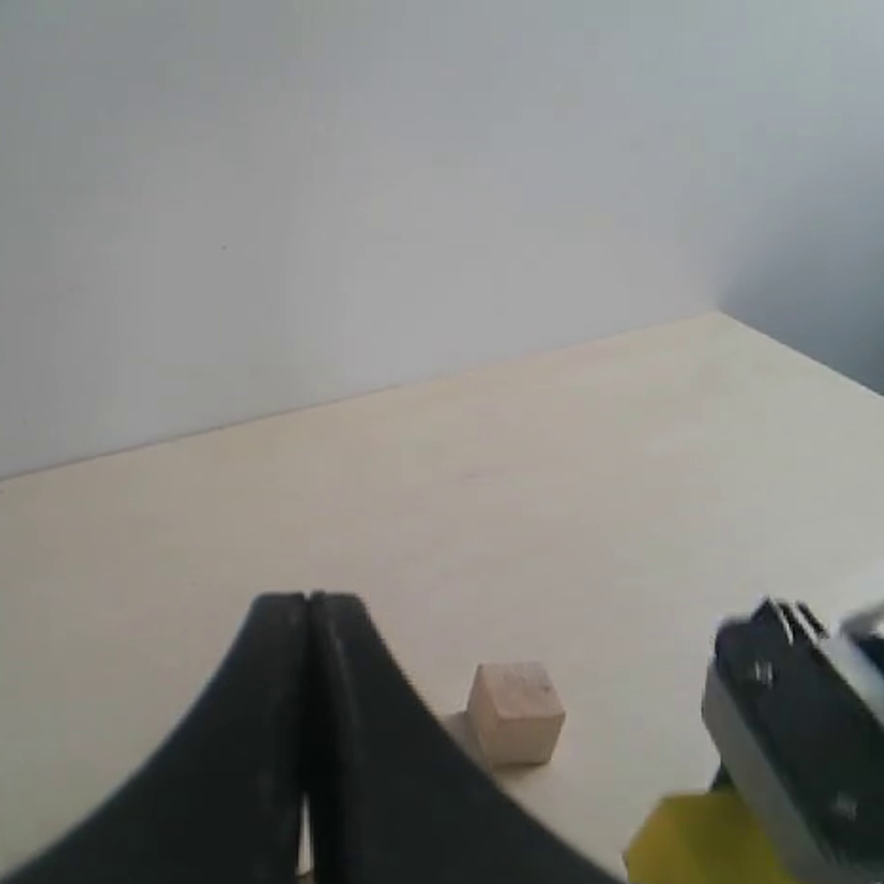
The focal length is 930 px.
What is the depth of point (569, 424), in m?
0.826
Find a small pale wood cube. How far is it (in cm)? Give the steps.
Location: (514, 708)
Edges: (516, 664), (516, 763)
Span in the image = 763 - 664 = 99 px
True span ~ 5.3 cm
Depth = focal length * true span / span in the image = 930 * 5.3 / 99 = 49.8 cm
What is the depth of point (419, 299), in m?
0.809
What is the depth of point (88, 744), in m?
0.510
